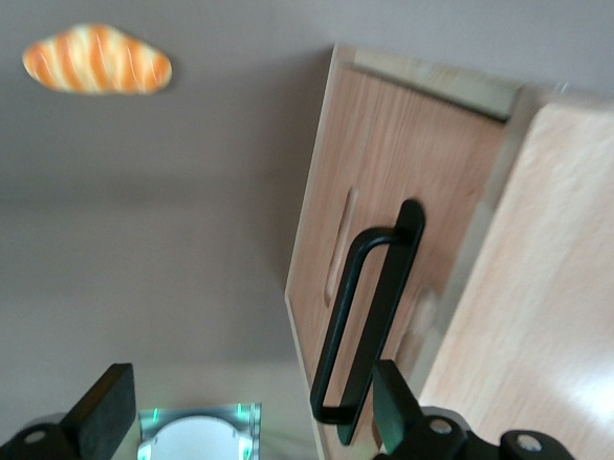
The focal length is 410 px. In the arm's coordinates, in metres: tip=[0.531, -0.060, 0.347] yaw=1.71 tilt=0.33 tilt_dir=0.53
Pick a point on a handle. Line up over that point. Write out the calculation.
Handle: at (402, 238)
Going straight down, the gripper lands at: (230, 128)
Error right in the image ≈ 0.099 m
Error up in the image ≈ -0.004 m
Image right, in the arm's axes = (cos(yaw), sin(yaw)) = (cos(1.71), sin(1.71)) = (-0.139, 0.990)
Image up, in the arm's axes = (-sin(yaw), cos(yaw)) = (-0.990, -0.139)
Move = error right · image right + error up · image up = 0.099 · (-0.139, 0.990) + (-0.004) · (-0.990, -0.139) = (-0.010, 0.099) m
Target = tip + move = (0.531, -0.060) + (-0.010, 0.099) = (0.521, 0.039) m
Length of the move = √((-0.010)² + 0.099²) = 0.100 m
Lined up before the move (within 0.02 m)? 0.100 ≥ 0.02, so no
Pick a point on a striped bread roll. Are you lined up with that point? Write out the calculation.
Striped bread roll: at (91, 58)
Going straight down, the gripper lands at: (230, 128)
Error right in the image ≈ -0.128 m
Error up in the image ≈ 0.084 m
Image right, in the arm's axes = (cos(yaw), sin(yaw)) = (cos(1.71), sin(1.71)) = (-0.139, 0.990)
Image up, in the arm's axes = (-sin(yaw), cos(yaw)) = (-0.990, -0.139)
Move = error right · image right + error up · image up = -0.128 · (-0.139, 0.990) + 0.084 · (-0.990, -0.139) = (-0.065, -0.138) m
Target = tip + move = (0.531, -0.060) + (-0.065, -0.138) = (0.466, -0.198) m
Length of the move = √((-0.065)² + (-0.138)²) = 0.153 m
Lined up (within 0.02 m)? 0.153 ≥ 0.02, so no
